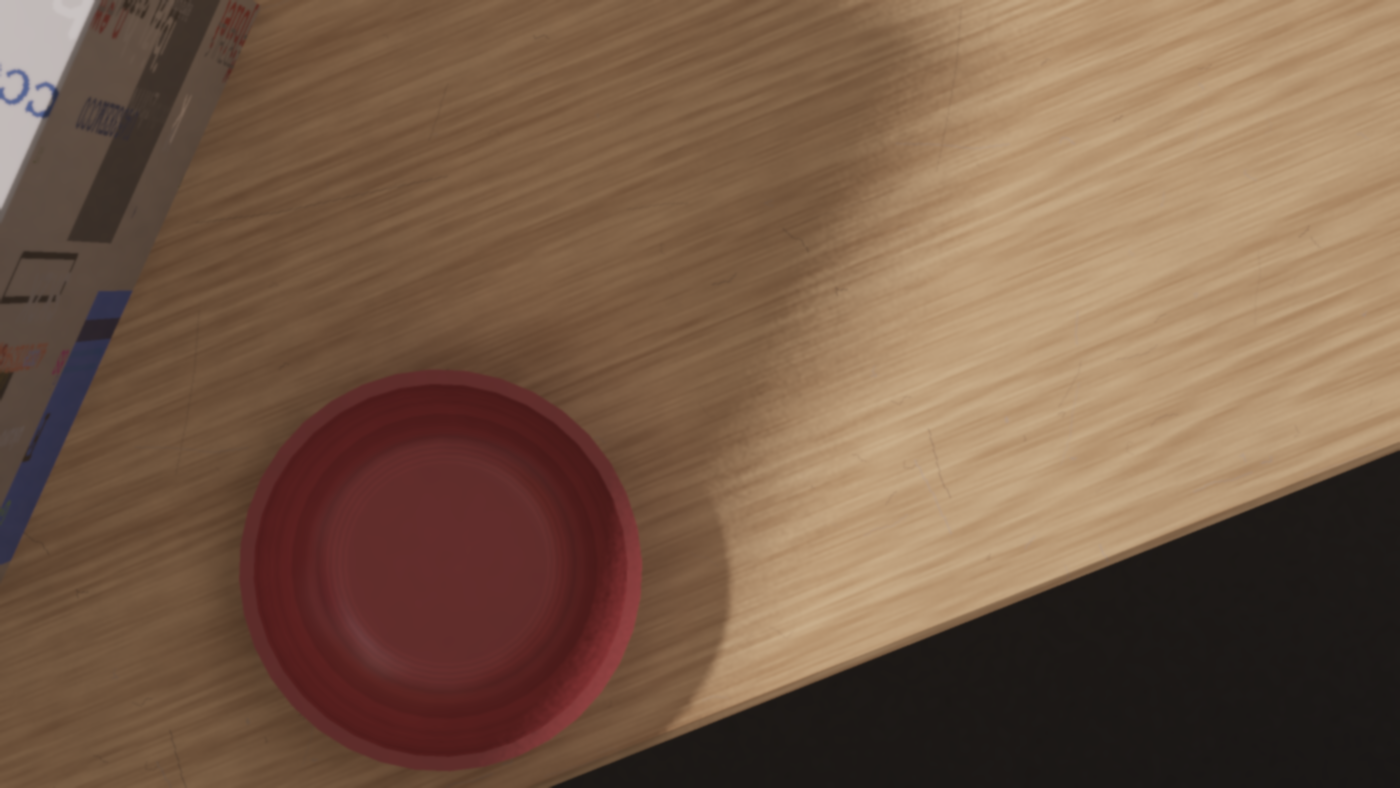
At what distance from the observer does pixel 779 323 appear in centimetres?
68.4

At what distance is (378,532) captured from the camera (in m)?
0.681

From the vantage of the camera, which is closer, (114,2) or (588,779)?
(114,2)

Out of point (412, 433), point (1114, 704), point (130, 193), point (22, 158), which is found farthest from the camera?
point (1114, 704)

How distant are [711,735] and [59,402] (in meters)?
0.672

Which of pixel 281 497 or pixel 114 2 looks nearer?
pixel 114 2

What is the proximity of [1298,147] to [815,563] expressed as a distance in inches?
5.31

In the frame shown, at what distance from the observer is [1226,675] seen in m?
1.299

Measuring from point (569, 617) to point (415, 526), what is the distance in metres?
0.038

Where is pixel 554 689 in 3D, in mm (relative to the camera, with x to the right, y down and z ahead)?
(-30, 62, 672)

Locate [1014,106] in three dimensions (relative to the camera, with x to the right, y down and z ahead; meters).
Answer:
(0.066, -0.061, 0.682)

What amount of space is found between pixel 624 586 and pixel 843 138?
0.106 meters

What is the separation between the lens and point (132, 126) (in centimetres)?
60.2

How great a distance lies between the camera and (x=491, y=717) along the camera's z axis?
674 mm

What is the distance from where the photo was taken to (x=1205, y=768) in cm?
130.1

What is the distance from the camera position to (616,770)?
1.301 metres

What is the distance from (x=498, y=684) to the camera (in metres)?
0.679
